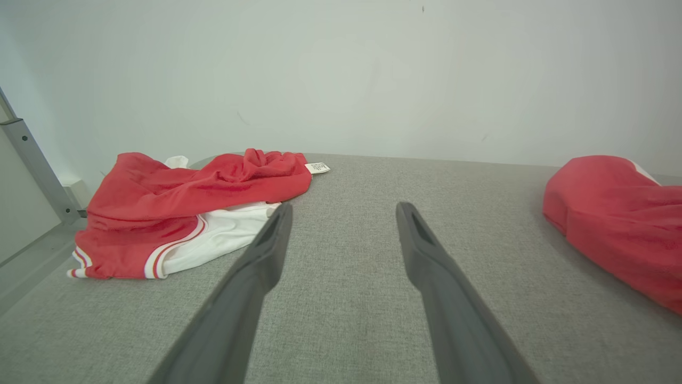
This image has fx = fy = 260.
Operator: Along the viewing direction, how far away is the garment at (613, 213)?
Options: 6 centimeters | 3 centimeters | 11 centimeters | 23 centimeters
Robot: 23 centimeters
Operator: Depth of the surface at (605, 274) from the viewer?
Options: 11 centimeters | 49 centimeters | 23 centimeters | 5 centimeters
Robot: 23 centimeters
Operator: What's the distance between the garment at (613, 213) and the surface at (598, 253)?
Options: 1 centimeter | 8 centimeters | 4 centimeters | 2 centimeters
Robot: 4 centimeters
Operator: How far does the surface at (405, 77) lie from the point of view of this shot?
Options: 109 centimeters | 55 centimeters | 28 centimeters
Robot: 55 centimeters
